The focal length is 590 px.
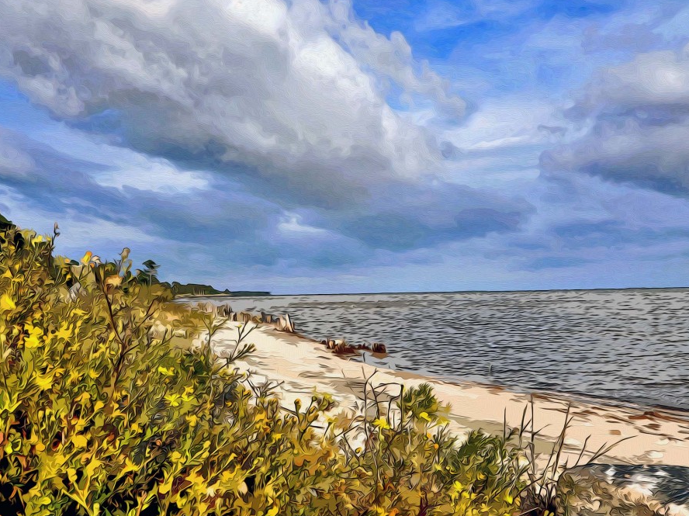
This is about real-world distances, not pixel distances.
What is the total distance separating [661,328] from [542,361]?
801 inches

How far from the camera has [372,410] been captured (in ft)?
26.5

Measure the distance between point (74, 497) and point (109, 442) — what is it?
597 mm

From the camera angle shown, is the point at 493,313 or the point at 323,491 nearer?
the point at 323,491

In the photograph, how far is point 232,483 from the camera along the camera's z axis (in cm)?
256

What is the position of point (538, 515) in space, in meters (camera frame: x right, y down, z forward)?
(1.31, 1.74, 3.97)

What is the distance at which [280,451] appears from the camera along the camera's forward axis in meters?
3.17

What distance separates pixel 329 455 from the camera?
10.6ft

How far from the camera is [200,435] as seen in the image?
274 cm

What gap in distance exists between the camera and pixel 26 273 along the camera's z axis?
5044mm

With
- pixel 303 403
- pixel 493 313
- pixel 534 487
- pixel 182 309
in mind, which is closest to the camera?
pixel 534 487

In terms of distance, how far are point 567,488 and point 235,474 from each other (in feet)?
7.67

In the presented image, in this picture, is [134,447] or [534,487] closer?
[134,447]

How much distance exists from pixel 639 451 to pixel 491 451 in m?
6.40

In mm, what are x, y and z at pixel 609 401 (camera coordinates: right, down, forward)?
(6628, 3594, 14713)

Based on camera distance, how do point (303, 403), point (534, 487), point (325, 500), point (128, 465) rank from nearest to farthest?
point (128, 465), point (325, 500), point (534, 487), point (303, 403)

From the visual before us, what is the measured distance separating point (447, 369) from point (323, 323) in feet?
76.2

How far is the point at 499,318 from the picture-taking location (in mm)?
50269

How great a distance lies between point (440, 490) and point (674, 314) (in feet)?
196

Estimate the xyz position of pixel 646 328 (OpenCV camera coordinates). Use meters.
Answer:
(19.46, 4.56, 37.87)

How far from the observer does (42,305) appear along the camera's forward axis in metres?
4.95

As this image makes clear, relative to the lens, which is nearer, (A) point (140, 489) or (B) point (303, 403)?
(A) point (140, 489)

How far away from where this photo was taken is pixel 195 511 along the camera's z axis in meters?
2.49
